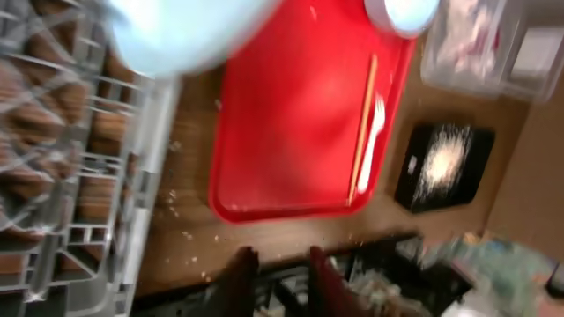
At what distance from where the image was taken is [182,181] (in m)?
0.327

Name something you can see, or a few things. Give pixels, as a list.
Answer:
- pale blue round dish (184,32)

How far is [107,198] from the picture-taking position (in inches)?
11.13

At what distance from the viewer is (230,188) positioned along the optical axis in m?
0.363

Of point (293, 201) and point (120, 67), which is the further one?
point (293, 201)

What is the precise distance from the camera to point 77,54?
0.238 meters

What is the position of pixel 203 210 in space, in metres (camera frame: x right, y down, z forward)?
(-0.097, 0.063, 0.351)

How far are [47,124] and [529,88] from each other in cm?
81.3

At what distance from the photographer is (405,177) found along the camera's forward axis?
54.4 cm

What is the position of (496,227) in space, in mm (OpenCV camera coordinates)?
(645, 205, 851)

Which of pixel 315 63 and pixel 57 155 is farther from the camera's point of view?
pixel 315 63

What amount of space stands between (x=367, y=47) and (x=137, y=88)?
0.312 meters

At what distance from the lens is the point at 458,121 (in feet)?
2.014

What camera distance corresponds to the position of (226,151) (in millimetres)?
345

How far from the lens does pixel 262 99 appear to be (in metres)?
0.350

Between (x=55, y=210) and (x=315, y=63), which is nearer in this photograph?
(x=55, y=210)

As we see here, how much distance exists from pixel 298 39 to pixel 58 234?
329 millimetres

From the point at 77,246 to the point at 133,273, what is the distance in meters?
0.099
